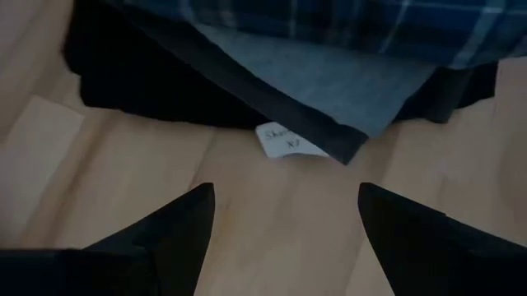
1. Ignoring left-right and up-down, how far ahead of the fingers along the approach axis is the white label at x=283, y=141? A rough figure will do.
0.10 meters from the fingertips.
